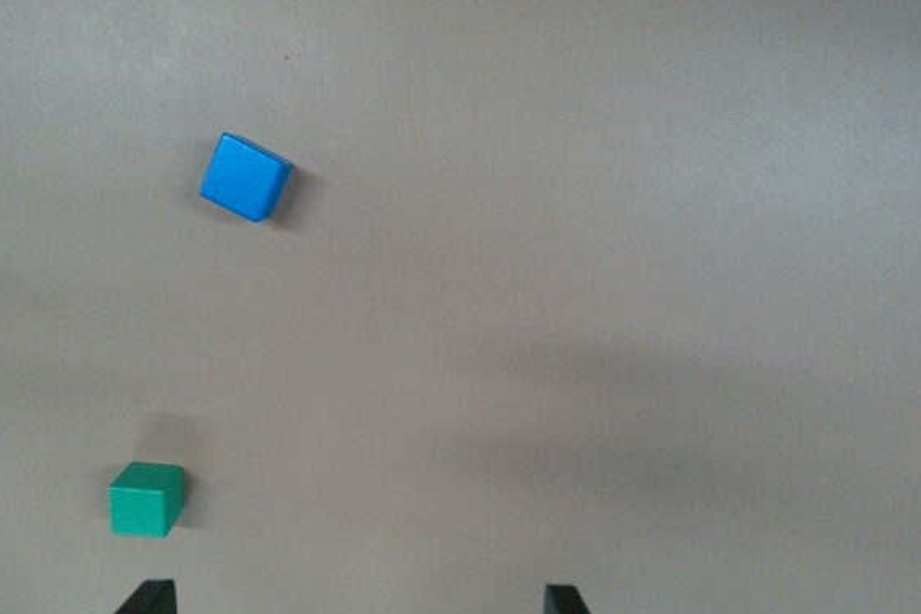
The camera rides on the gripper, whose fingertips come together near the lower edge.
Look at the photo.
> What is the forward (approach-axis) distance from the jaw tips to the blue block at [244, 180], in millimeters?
about 326 millimeters
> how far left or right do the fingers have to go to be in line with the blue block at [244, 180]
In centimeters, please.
10.8 centimeters to the left
